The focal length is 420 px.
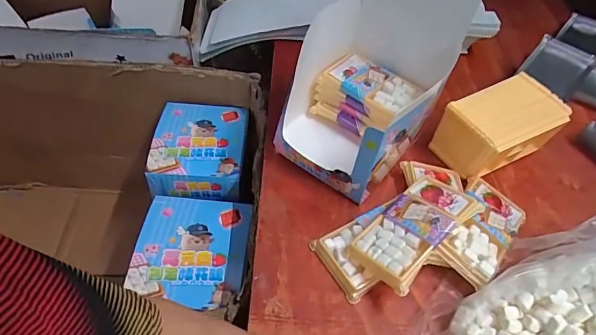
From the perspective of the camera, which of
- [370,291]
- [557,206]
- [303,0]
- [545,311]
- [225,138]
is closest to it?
[545,311]

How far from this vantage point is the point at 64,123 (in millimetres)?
775

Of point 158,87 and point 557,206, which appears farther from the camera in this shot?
point 158,87

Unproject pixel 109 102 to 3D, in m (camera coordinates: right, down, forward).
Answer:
(-0.338, -0.116, 0.750)

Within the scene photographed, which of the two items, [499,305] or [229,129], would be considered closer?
[499,305]

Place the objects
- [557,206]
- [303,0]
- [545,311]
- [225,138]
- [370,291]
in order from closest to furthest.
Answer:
[545,311]
[370,291]
[557,206]
[225,138]
[303,0]

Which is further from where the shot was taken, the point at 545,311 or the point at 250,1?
the point at 250,1

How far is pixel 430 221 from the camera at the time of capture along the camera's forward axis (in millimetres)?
433

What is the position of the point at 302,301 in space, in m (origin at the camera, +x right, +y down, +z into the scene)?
(0.004, 0.138, 0.428)

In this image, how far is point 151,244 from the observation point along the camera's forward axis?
0.545m

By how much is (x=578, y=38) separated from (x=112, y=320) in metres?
0.900

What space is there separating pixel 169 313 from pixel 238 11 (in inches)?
26.14

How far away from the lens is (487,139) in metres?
0.482

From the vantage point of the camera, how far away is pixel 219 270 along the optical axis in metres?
0.532

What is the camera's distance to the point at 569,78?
2.090ft

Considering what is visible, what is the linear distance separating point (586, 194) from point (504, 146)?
152 millimetres

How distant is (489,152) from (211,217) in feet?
1.218

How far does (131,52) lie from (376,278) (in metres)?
0.538

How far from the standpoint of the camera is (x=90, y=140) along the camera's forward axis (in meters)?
0.804

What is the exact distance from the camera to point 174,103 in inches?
29.17

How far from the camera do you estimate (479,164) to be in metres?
0.509

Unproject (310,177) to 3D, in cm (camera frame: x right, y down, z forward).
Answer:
(1.6, 1.3, 53.5)

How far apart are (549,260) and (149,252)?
458 mm
